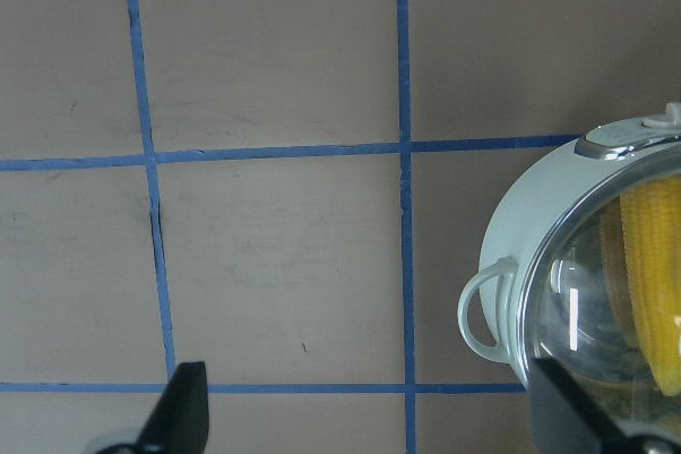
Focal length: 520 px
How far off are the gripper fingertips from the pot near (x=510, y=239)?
10 inches
